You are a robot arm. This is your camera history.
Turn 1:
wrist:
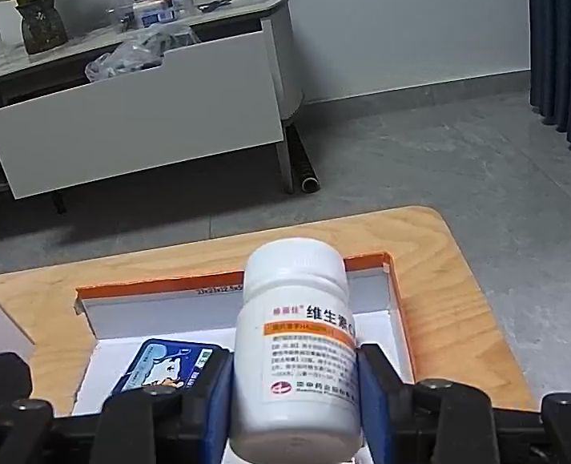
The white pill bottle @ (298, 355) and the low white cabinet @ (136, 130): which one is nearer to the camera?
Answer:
white pill bottle
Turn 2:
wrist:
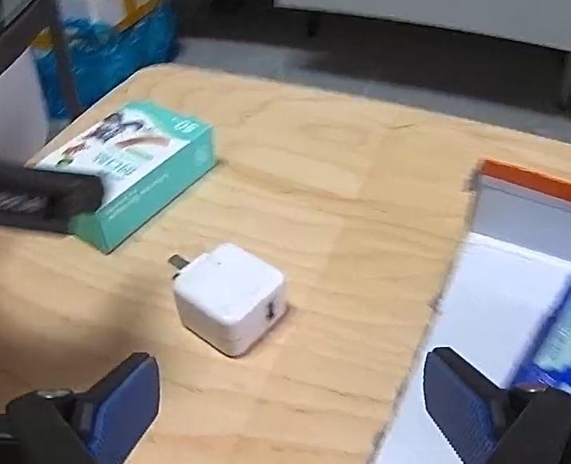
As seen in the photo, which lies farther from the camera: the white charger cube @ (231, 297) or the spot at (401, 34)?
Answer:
spot at (401, 34)
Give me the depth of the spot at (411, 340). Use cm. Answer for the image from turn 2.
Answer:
28
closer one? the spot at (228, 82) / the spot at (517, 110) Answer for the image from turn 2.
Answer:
spot at (228, 82)
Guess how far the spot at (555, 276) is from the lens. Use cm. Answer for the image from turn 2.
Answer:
30
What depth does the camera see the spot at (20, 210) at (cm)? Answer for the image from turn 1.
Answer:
155
